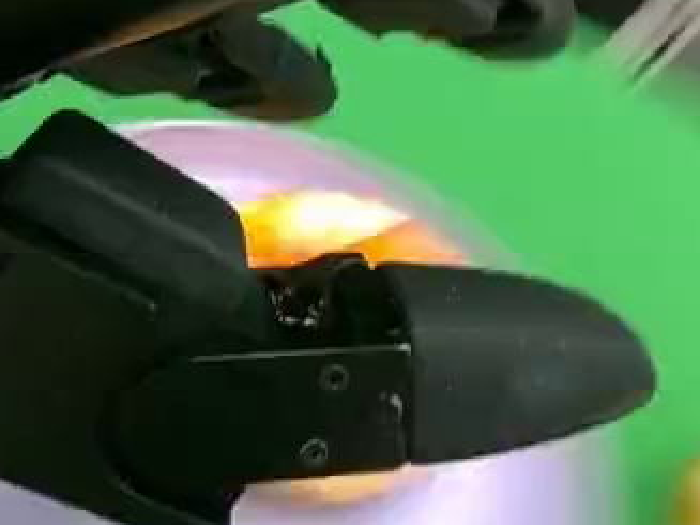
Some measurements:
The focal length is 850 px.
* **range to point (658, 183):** 470 millimetres
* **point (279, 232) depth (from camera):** 276 millimetres
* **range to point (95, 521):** 217 millimetres
